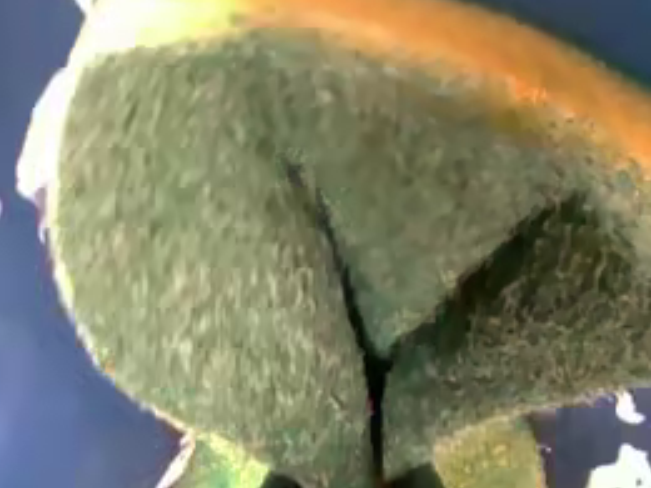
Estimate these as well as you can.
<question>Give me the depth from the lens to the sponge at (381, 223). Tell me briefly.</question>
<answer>Around 7.7 centimeters.</answer>
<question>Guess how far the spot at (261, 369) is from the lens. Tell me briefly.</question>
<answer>8.2 centimeters or so.</answer>
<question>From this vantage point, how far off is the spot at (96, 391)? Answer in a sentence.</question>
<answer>The depth is 11.4 centimeters.</answer>
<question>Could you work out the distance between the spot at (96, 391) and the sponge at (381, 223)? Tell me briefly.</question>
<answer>Somewhere around 5.6 centimeters.</answer>
